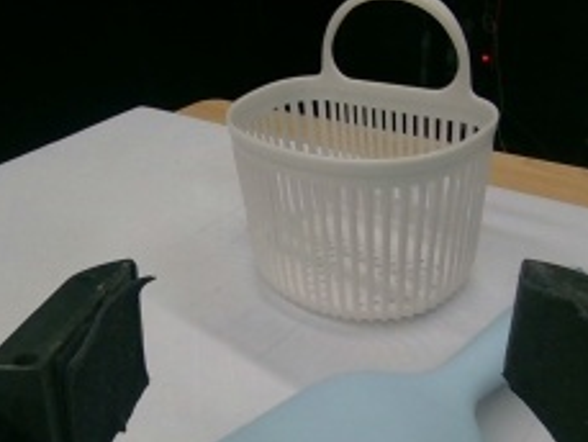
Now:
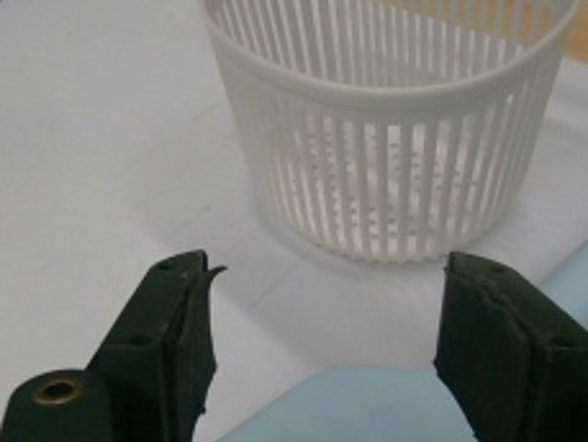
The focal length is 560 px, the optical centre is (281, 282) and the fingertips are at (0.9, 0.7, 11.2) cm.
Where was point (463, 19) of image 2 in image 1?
[417, 138]
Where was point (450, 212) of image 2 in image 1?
[420, 286]
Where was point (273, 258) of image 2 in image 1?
[275, 323]
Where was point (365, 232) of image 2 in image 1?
[354, 299]
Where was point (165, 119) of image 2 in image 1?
[177, 229]
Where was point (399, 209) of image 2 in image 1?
[380, 285]
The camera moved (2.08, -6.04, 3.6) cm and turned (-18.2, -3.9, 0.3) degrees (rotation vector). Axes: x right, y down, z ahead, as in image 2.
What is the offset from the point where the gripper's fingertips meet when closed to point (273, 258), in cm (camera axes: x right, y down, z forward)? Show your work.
In image 1: (275, 323)
Lens distortion: small
Without the rotation = (275, 323) rotated by (18.2, 3.9, -0.3) degrees = (314, 142)
Shift in y = 142 - 258 = -116 px
Pixels from centre = 142 - 282 = -140 px
Depth = (focal length * move down - pixels from centre * move ahead) / shift = (560 * (-6.04) - (-140) * 3.6) / (-116) = (-3382.4 - (-504)) / (-116) = -2878.4 / (-116) = 24.8 cm
Right of the camera = (x - centre x) * depth / focal length = (273 - 281) * 24.8 / 560 = -0.4 cm
Down from the camera = (y - centre y) * depth / focal length = (258 - 282) * 24.8 / 560 = -1.1 cm
Offset = (right, down, depth) - fingertips = (-0.4, -1.1, 24.8) - (0.9, 0.7, 11.2) = (-1.3, -1.8, 13.6) cm
Is that point where the fingertips would close? no
